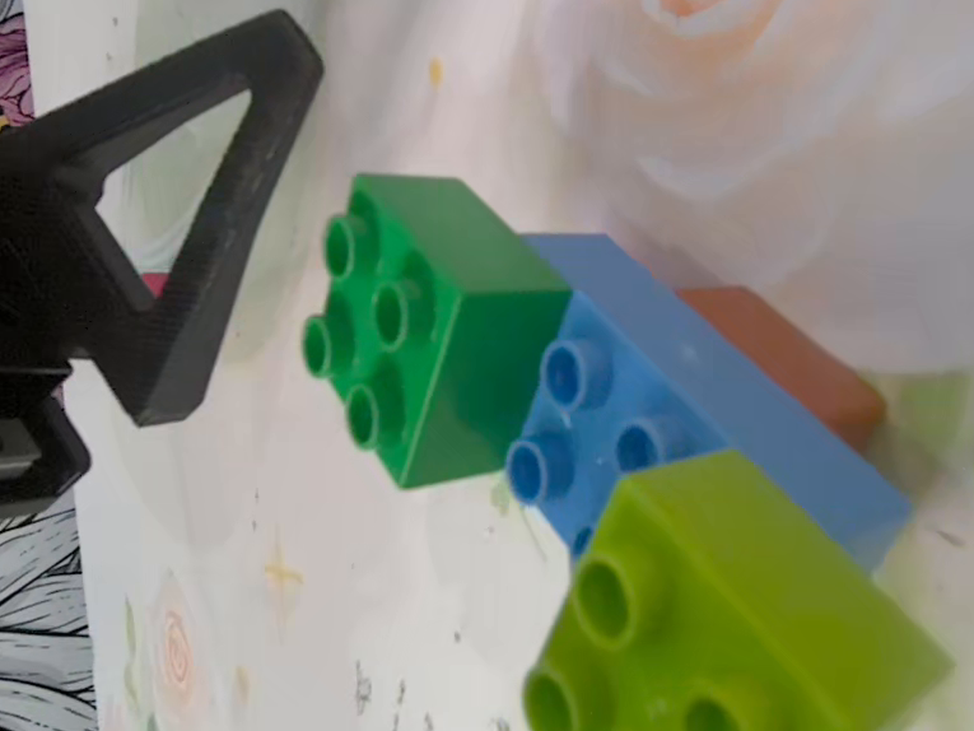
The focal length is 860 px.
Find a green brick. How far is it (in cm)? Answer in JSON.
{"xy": [433, 329], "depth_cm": 11.5}
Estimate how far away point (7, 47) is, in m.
0.593
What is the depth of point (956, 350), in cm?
12.0
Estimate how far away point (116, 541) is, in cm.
46.1
